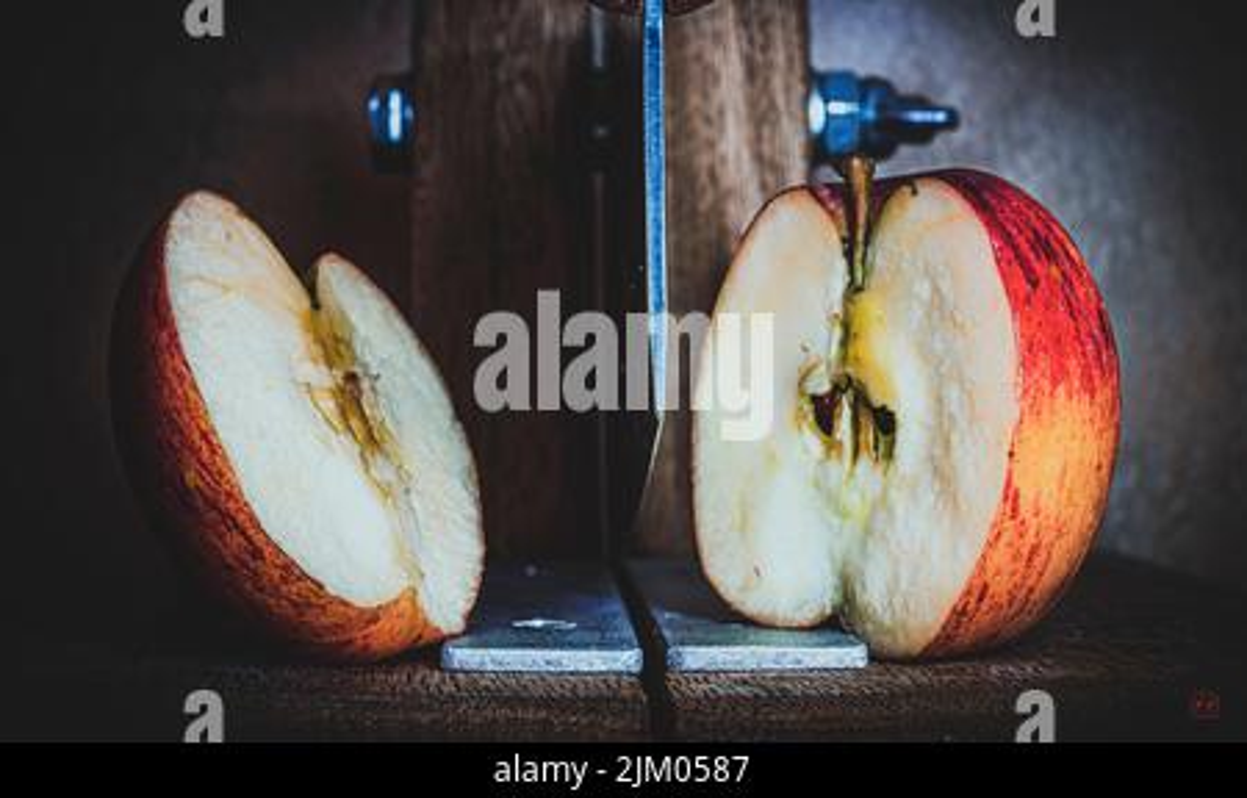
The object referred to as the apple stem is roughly 19 millimeters long.
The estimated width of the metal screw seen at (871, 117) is 14 millimeters.
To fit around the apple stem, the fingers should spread 3 millimeters.
